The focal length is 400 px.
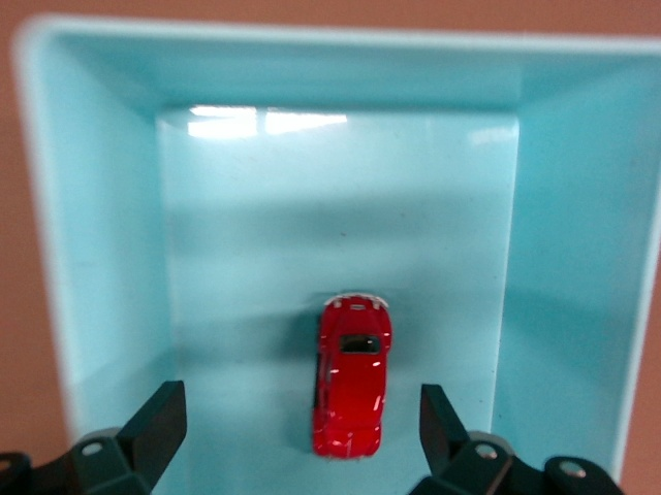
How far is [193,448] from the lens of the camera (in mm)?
271

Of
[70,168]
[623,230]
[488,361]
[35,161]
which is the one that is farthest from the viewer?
[488,361]

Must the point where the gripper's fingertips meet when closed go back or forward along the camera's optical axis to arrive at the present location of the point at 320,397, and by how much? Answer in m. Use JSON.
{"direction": "forward", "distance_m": 0.077}

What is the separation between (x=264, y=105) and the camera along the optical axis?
0.756 ft

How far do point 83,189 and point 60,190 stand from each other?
0.044 ft

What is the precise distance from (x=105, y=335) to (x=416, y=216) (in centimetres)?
18.4

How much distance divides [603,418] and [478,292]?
0.323ft

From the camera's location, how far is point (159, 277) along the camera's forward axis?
23.5 cm

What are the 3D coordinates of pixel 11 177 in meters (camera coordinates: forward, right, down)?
(0.231, -0.187, -0.042)

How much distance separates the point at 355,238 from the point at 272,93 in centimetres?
9.9

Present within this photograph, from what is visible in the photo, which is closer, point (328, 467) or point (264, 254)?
point (264, 254)

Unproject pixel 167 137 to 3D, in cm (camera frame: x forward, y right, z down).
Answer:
(23.3, -9.7, -6.5)

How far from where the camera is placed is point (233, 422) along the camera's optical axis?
0.886ft

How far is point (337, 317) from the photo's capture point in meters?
0.241

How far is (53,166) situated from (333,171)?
0.145 m

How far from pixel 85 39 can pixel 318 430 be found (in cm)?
22.9

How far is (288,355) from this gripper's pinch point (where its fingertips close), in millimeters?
103

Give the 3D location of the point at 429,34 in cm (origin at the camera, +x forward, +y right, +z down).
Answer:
(23.7, 5.7, -12.8)

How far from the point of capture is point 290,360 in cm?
26.5

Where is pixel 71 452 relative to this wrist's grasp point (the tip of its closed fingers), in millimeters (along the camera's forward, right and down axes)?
(-61, -57, -7)

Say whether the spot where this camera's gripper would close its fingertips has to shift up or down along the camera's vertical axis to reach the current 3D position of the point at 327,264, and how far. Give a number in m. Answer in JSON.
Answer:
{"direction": "up", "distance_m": 0.050}

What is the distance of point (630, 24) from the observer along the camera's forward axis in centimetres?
24.7

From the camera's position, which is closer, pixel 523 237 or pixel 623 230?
pixel 623 230

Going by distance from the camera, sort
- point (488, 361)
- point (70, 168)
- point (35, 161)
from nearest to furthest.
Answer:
point (70, 168)
point (35, 161)
point (488, 361)

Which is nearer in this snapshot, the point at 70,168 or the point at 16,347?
the point at 70,168

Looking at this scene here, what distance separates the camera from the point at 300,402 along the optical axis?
10.70 inches

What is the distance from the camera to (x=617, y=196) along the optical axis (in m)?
0.184
